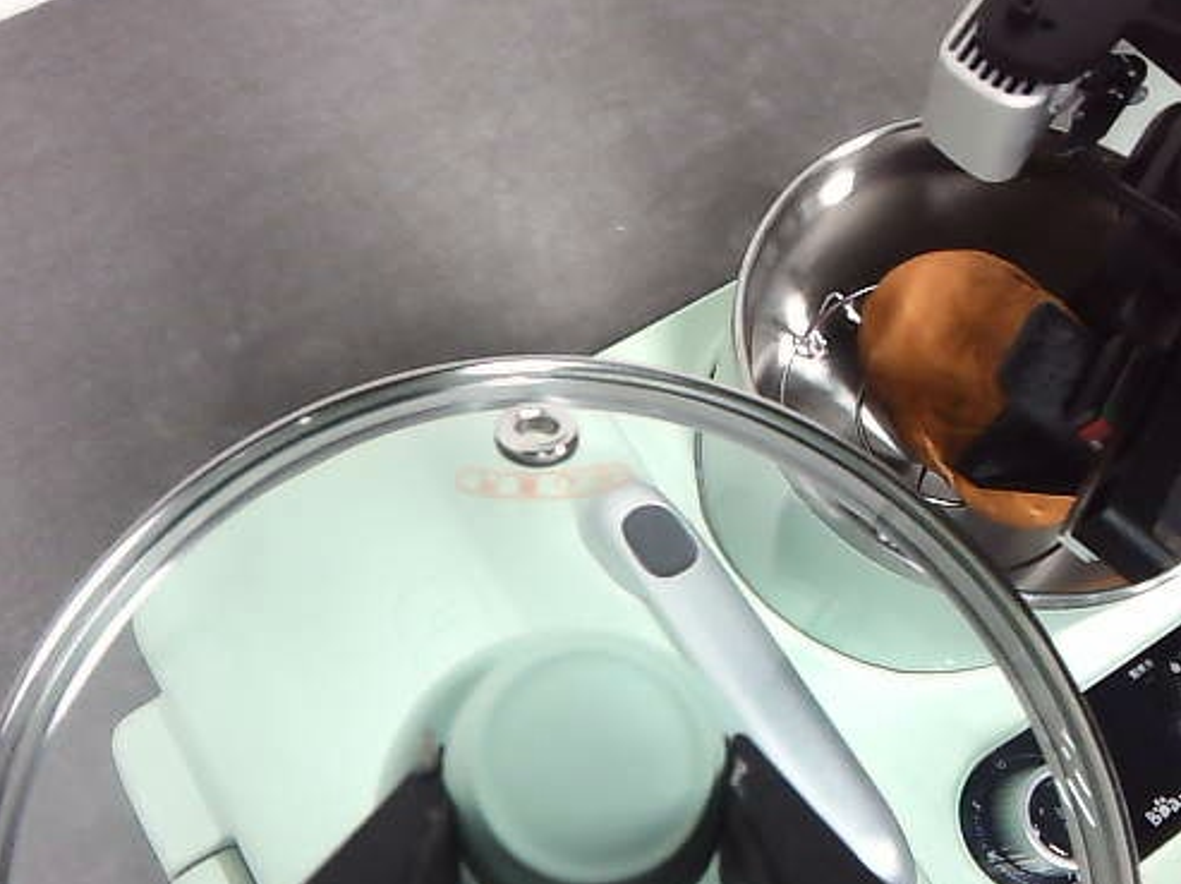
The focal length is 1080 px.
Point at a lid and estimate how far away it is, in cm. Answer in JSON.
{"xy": [461, 566], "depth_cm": 33.4}
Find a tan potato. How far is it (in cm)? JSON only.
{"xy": [945, 315], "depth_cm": 32.6}
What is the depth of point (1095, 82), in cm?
27.2
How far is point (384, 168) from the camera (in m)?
0.492
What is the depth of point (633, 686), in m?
0.112
